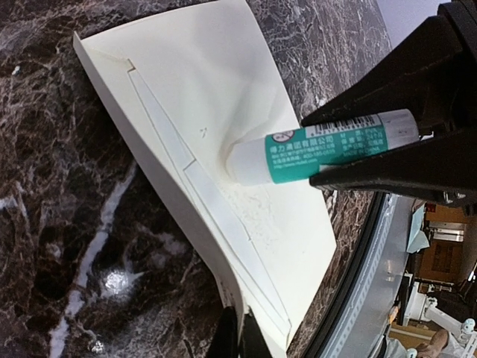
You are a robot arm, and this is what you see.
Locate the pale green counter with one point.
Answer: No pale green counter visible.
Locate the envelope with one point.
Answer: (216, 89)
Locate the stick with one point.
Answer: (321, 148)
